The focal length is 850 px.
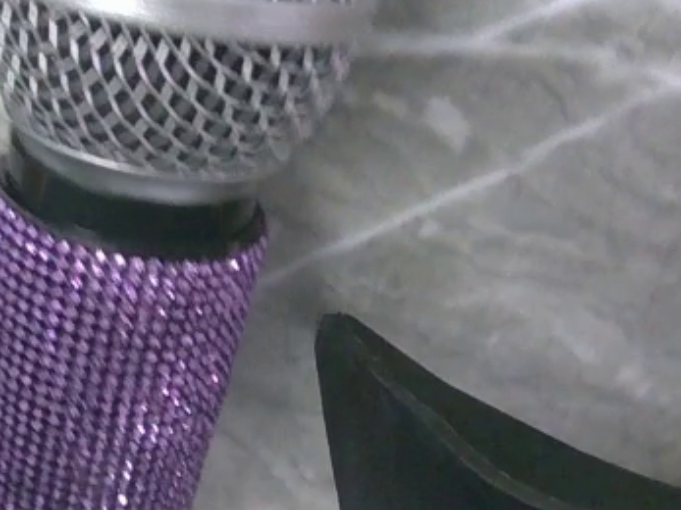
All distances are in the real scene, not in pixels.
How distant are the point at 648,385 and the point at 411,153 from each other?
0.195 feet

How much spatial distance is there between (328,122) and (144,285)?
1.90 inches

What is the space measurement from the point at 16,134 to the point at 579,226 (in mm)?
92

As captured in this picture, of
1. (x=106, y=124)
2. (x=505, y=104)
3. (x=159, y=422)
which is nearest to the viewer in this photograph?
(x=106, y=124)

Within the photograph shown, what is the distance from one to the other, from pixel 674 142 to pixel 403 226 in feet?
0.14

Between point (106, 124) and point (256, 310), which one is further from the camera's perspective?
point (256, 310)

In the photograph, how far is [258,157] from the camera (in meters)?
0.11

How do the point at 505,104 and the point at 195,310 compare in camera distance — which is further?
the point at 505,104

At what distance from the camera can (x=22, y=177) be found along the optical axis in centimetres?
10.5

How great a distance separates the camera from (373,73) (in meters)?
0.14

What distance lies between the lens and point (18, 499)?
120mm

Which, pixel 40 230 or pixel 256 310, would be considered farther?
pixel 256 310

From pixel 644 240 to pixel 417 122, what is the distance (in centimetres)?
4.2

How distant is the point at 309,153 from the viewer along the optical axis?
14.2cm

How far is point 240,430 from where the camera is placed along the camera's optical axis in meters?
0.17

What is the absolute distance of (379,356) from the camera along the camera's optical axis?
0.400ft

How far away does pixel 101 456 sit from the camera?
0.12 m

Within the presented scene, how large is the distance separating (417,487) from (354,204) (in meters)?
0.06

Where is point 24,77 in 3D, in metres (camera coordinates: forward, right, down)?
(0.095, -0.037, -0.021)

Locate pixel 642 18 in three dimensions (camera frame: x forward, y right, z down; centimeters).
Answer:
(13.5, 4.3, -3.5)

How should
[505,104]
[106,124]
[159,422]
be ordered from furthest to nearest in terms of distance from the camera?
[505,104]
[159,422]
[106,124]

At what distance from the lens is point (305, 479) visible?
17.0 centimetres

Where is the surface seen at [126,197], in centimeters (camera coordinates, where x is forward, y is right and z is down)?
(10.3, -2.7, -0.7)
